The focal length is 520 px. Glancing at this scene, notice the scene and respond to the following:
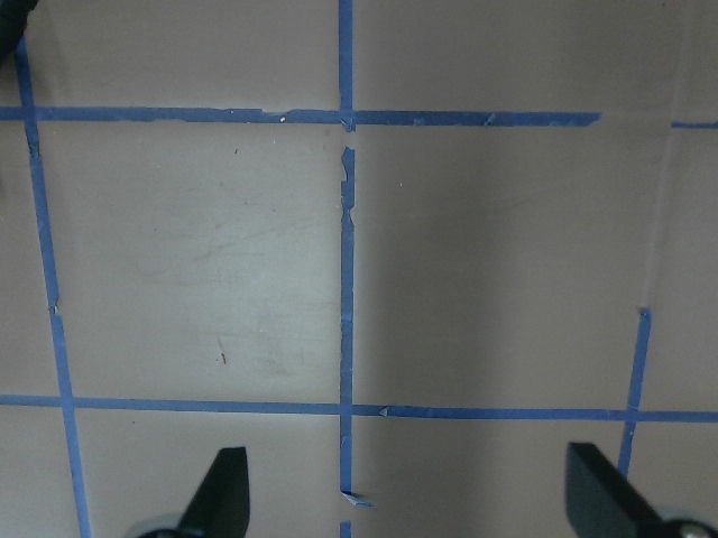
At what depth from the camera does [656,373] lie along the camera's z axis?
43.1 centimetres

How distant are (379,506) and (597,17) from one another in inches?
16.97

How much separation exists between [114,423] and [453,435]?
29.6 cm

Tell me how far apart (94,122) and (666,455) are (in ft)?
1.78

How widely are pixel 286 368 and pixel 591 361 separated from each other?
0.25 metres

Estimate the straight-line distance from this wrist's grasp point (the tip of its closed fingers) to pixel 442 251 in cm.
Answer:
26.5

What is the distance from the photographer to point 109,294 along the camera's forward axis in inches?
16.77

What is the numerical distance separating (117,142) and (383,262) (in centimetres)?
22.3

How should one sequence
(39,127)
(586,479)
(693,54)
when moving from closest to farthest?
(586,479) < (693,54) < (39,127)

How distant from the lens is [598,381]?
43.4cm

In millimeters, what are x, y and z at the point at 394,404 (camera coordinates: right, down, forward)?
(28, 114, 444)

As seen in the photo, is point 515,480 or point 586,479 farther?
point 515,480

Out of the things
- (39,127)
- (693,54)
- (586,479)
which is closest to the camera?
(586,479)

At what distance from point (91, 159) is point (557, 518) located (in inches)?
19.57

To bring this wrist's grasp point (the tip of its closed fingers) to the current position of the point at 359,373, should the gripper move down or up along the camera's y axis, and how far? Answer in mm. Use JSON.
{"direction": "down", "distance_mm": 29}

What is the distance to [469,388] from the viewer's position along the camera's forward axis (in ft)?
1.44

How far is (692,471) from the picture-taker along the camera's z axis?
0.45 metres

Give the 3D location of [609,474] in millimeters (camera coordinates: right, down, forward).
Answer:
(59, 49, 124)

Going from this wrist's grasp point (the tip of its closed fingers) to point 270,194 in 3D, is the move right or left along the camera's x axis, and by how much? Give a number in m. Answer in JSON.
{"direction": "left", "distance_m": 0.083}

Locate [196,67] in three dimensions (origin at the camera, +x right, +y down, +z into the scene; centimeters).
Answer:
(-12.1, -14.9, 38.1)

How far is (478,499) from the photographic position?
0.47 metres

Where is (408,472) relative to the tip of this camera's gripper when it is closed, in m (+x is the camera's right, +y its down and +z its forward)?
(0.029, 0.121, 0.300)

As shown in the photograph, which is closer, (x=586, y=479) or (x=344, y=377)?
(x=586, y=479)

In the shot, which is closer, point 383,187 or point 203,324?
point 383,187

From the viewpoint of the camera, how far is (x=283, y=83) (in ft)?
1.25

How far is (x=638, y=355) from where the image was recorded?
42.7 cm

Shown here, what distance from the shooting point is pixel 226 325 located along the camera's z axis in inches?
16.95
